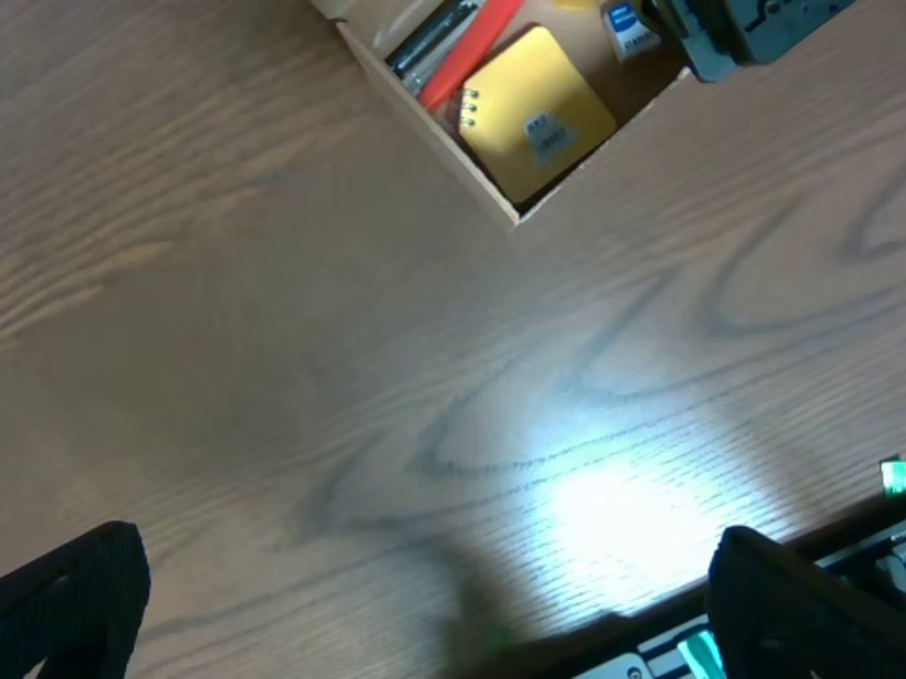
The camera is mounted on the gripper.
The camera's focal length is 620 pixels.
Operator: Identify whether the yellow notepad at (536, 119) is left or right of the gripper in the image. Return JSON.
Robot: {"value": "right"}
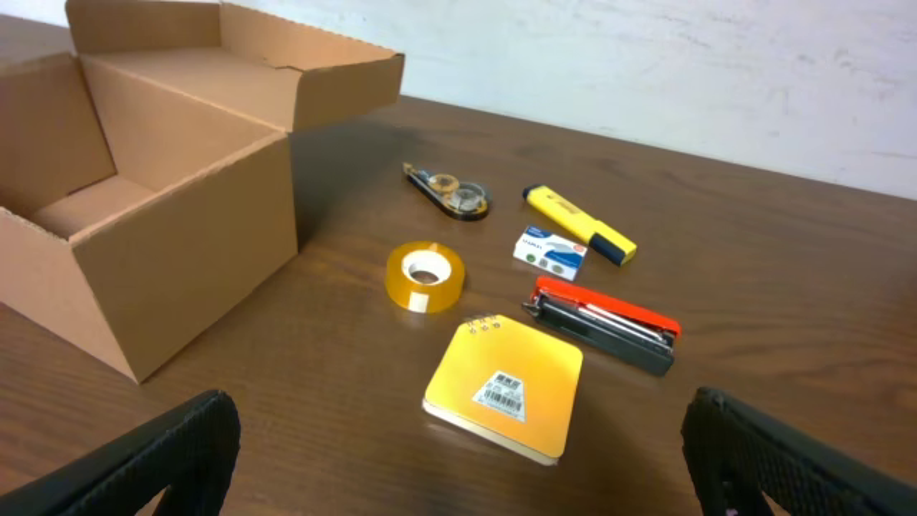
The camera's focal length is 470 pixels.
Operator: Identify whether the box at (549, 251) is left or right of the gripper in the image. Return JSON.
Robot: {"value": "right"}
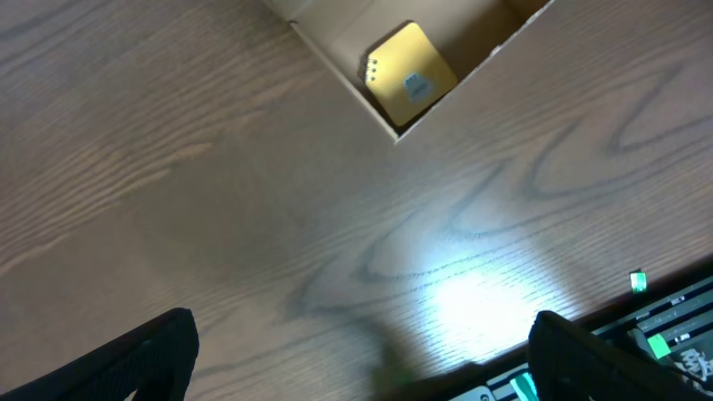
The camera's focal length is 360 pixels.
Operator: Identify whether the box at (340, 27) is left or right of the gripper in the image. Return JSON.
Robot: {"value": "left"}
